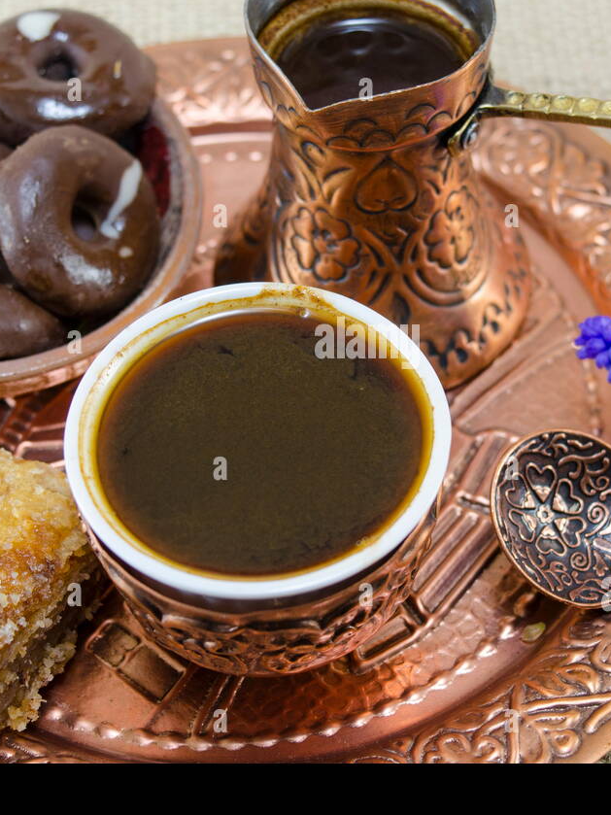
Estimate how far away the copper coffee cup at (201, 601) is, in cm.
31.4
